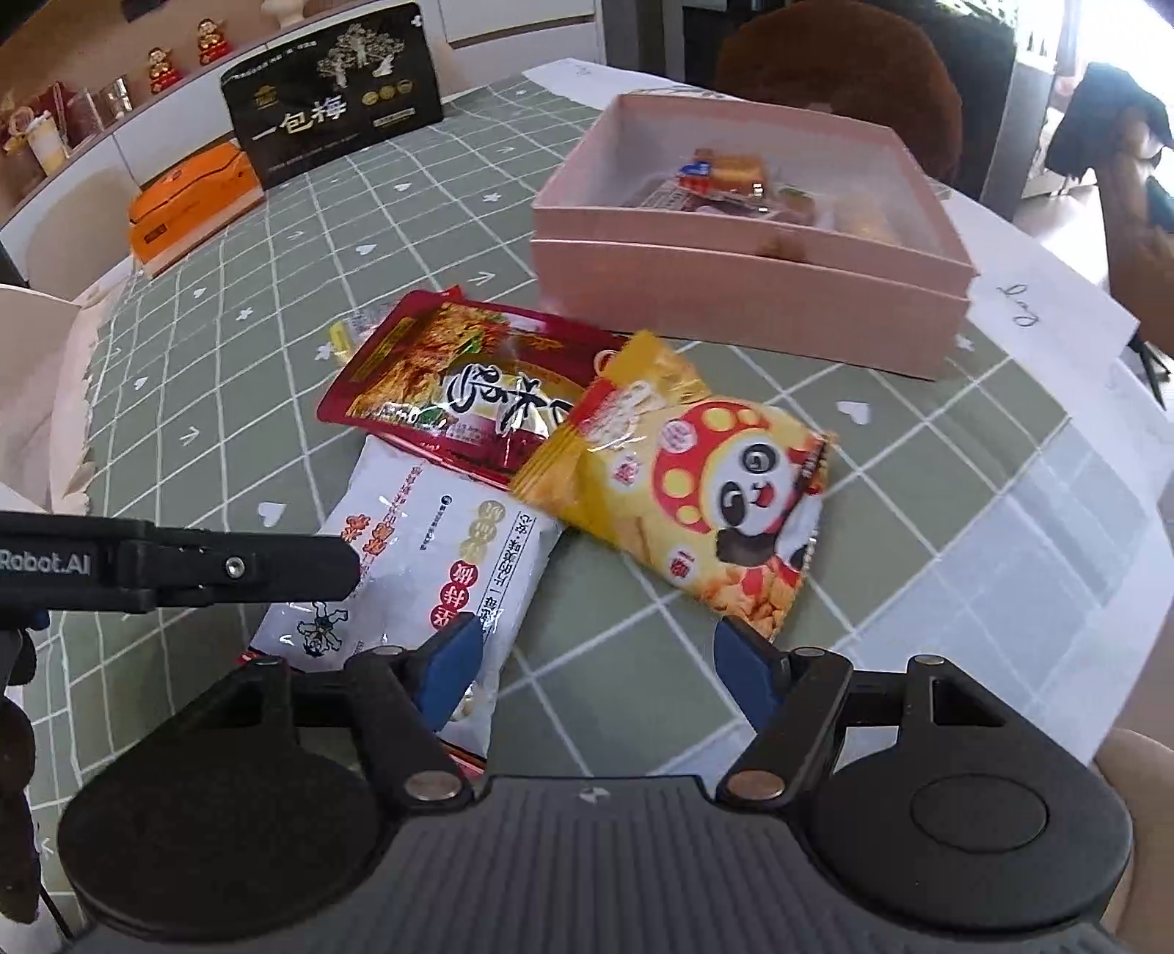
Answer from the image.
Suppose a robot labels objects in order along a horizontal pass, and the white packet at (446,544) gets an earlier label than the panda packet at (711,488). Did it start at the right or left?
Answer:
left
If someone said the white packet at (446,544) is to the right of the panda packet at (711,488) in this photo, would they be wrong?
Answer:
yes
